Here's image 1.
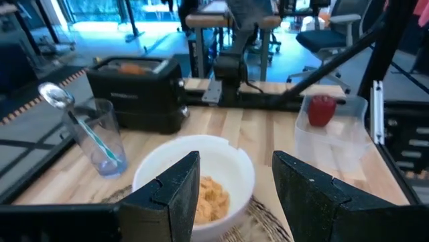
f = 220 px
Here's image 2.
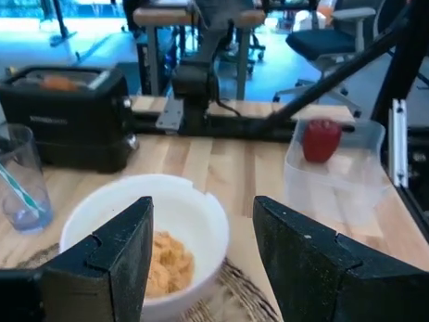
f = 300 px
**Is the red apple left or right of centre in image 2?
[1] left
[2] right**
2

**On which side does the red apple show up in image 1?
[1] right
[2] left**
1

